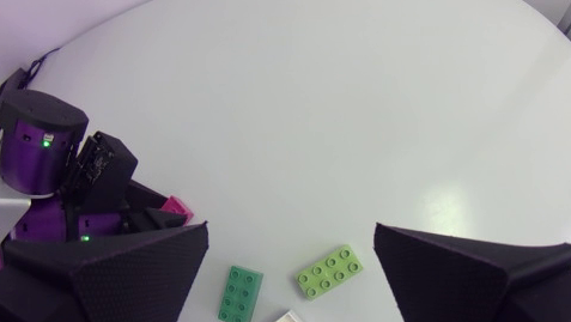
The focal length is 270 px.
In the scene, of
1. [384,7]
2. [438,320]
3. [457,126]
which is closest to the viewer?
[438,320]

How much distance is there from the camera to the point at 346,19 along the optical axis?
1.271ft

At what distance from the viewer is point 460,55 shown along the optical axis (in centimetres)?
32.9

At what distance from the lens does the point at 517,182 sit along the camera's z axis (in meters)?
0.25

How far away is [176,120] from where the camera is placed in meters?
0.37

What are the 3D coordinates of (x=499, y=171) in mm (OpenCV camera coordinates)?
(264, 13, 261)

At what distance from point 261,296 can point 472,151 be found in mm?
299

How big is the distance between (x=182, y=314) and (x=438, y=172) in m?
0.34

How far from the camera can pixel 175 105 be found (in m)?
0.38

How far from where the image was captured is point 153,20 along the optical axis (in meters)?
0.50

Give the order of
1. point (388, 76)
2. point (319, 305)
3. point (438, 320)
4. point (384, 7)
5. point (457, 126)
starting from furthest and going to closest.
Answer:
point (384, 7) → point (388, 76) → point (457, 126) → point (319, 305) → point (438, 320)

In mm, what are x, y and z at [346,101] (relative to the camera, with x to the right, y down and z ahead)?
(76, -75, 332)

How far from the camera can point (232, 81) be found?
1.239 ft

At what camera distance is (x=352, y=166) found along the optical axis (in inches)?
11.83

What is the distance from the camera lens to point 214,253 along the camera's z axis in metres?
0.29

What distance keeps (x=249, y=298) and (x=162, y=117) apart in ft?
0.93

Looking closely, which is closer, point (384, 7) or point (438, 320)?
point (438, 320)

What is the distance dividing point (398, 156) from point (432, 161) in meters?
0.04

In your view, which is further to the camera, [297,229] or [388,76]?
[388,76]

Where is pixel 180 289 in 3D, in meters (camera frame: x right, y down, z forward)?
(-0.041, 0.049, 0.091)

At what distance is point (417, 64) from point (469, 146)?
0.14m

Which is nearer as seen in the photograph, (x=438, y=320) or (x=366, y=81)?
(x=438, y=320)

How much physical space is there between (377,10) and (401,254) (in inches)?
16.90
